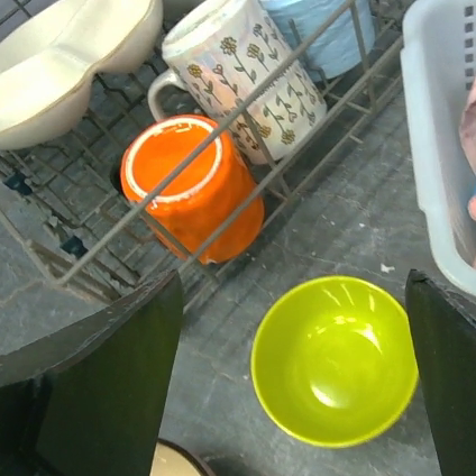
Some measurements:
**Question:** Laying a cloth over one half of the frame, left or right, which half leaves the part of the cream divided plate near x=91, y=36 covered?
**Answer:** Left

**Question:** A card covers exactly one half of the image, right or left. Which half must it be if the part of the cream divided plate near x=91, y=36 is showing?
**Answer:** Right

